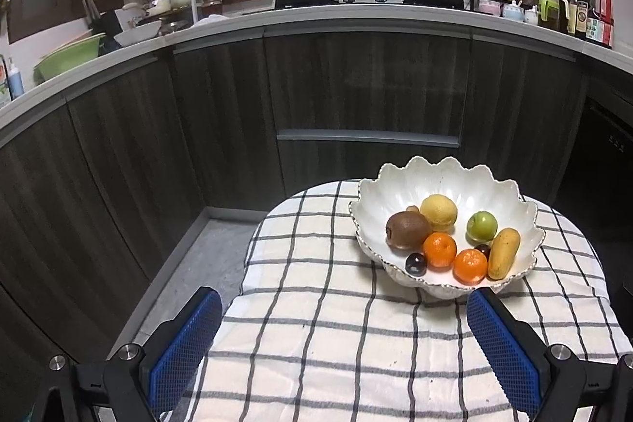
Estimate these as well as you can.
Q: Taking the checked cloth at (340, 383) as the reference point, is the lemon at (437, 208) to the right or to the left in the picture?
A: right
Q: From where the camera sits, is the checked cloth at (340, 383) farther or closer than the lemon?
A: closer
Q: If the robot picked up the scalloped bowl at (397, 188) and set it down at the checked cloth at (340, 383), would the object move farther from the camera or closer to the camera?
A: closer
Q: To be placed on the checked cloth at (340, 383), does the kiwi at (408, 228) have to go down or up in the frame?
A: down
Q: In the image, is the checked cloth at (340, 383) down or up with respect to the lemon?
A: down
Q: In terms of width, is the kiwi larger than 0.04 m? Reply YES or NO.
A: YES
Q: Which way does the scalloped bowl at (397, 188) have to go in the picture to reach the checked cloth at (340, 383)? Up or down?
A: down
